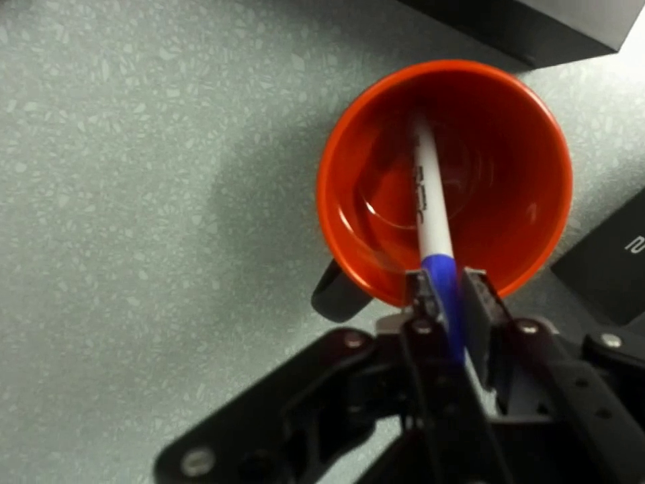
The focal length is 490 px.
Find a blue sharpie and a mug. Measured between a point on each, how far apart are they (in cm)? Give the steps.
Blue sharpie: at (433, 202), depth ≈ 18.7 cm
Mug: at (515, 181), depth ≈ 19.9 cm
Offset across the image ≈ 3.6 cm
Depth offset = 19.9 − 18.7 = 1.2 cm
Total distance = √(offset across the image² + depth offset²) = √(3.6² + 1.2²) = 3.8 cm
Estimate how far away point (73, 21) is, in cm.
23.8
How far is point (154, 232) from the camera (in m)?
0.267
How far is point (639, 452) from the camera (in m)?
0.076
